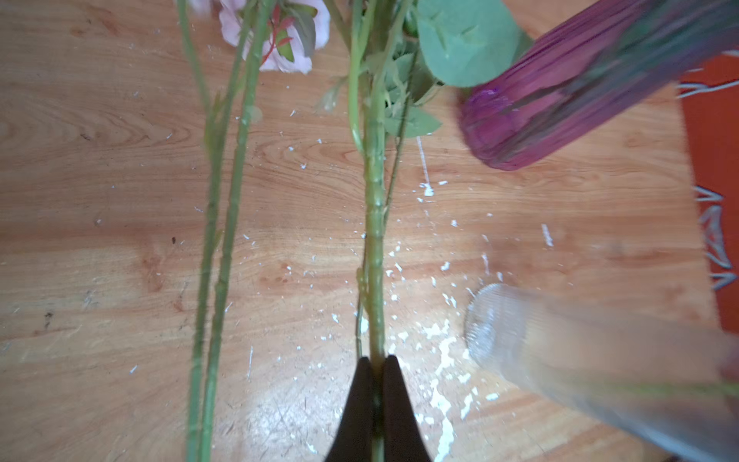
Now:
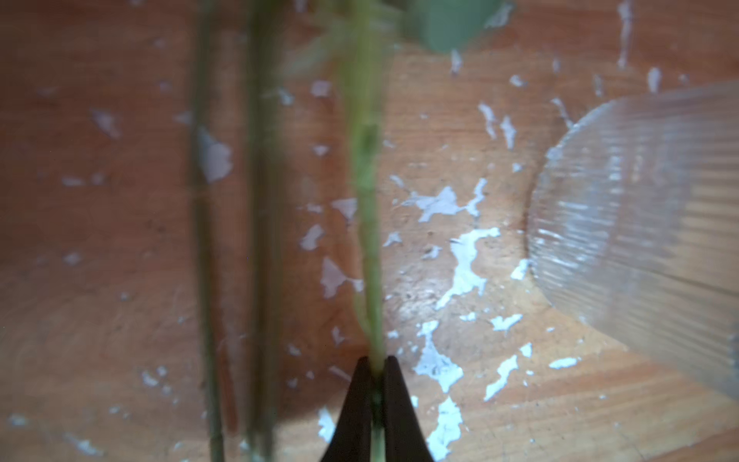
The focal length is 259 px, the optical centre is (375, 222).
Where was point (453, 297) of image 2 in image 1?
[442, 368]
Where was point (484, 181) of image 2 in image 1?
[447, 320]
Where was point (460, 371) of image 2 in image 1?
[449, 404]
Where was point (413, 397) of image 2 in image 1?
[432, 418]
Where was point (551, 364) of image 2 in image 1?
[486, 397]
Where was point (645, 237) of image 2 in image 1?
[495, 341]
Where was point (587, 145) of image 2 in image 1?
[479, 305]
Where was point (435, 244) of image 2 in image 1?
[433, 346]
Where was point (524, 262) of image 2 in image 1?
[467, 350]
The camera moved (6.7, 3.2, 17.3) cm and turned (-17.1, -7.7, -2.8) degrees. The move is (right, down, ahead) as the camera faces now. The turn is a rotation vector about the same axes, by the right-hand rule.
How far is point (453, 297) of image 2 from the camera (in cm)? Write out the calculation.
Same point in image 1: (442, 368)
Lens distortion: small, but non-square pixels can throw off triangulation
Depth ≈ 10.2 cm
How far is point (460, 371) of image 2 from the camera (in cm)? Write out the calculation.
Same point in image 1: (449, 404)
Lens distortion: small, but non-square pixels can throw off triangulation
Depth ≈ 10.9 cm
